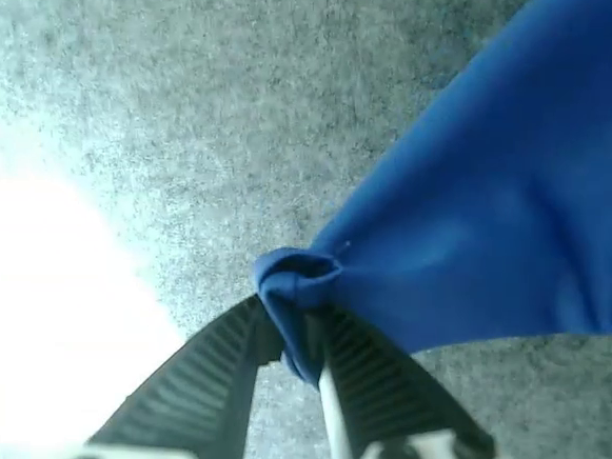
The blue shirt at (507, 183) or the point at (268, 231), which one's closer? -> The blue shirt at (507, 183)
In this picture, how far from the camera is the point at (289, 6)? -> ~19.1 centimetres
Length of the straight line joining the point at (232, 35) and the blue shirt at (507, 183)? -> ~12.4 centimetres
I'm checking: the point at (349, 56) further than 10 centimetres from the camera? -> Yes
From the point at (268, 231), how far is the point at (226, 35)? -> ~8.4 centimetres
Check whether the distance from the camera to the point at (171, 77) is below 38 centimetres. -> Yes
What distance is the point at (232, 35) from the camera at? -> ~19.7 centimetres
